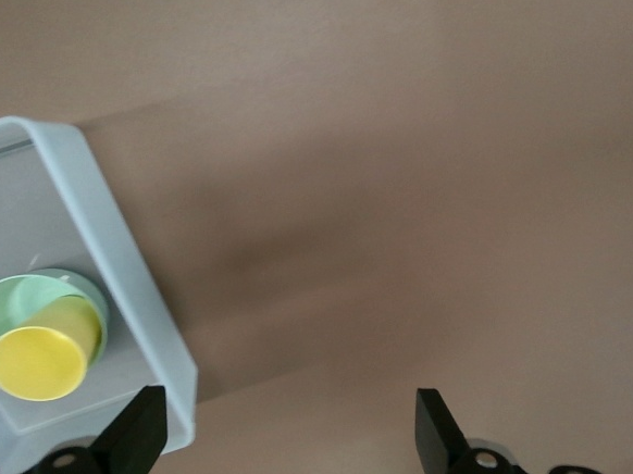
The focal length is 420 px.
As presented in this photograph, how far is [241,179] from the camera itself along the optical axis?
1.431 feet

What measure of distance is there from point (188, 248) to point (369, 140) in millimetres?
223

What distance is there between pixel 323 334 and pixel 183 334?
163 mm

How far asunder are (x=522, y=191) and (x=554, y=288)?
0.466 feet

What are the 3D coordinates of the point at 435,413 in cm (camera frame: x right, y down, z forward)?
(3.6, 5.4, 12.8)

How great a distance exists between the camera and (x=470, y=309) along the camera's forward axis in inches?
20.53

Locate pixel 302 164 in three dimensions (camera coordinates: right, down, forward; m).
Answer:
(-0.014, -0.075, 0.438)

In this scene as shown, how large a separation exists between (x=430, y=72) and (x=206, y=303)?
345 mm

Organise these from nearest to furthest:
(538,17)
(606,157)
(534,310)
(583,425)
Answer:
1. (538,17)
2. (606,157)
3. (534,310)
4. (583,425)

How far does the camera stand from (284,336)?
1.647 feet

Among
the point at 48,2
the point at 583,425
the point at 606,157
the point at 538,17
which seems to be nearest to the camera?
the point at 48,2

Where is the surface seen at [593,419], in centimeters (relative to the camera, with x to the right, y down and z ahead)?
(40.5, 26.7, 60.9)

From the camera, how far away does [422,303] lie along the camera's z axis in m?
0.510

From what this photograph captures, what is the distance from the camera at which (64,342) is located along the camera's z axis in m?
0.372

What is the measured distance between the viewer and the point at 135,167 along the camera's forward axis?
420 millimetres

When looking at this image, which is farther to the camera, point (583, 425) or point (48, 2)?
point (583, 425)

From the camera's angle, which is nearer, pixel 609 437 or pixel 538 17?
pixel 538 17

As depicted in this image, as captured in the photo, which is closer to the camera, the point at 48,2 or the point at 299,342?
the point at 48,2

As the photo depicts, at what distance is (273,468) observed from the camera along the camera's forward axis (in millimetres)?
568

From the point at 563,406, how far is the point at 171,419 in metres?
0.530

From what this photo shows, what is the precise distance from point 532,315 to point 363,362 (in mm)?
225

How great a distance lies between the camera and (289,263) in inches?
18.59

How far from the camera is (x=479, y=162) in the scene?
46.0 centimetres
